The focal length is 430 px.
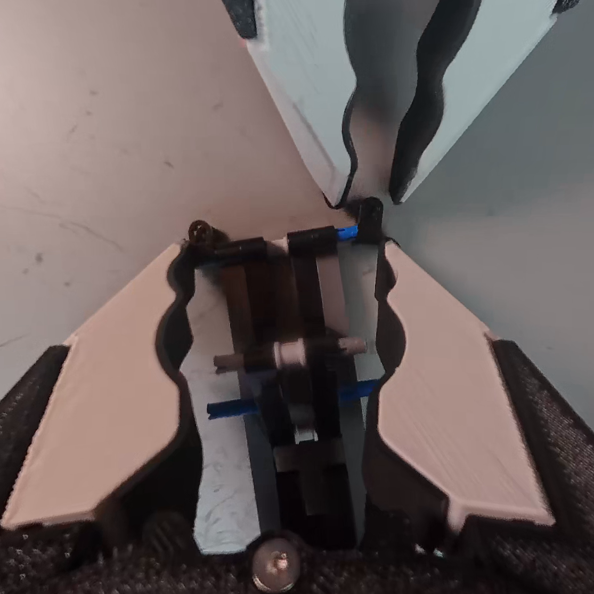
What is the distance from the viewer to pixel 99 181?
0.499 ft

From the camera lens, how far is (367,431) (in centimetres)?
7.8

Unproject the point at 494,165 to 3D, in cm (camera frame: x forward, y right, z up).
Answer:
(15.3, 7.0, 4.7)

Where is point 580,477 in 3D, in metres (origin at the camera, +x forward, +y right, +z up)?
(0.067, 0.044, -0.028)

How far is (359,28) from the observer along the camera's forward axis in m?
0.15

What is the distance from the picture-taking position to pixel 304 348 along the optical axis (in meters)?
0.11

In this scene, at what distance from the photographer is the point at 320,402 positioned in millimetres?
128

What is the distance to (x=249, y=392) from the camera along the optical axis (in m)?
0.14

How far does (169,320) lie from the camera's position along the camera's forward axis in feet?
0.32

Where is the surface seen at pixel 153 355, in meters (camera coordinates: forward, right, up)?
(0.088, -0.030, -0.012)

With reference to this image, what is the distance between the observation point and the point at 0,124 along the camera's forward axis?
5.88 inches

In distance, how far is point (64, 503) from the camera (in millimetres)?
62
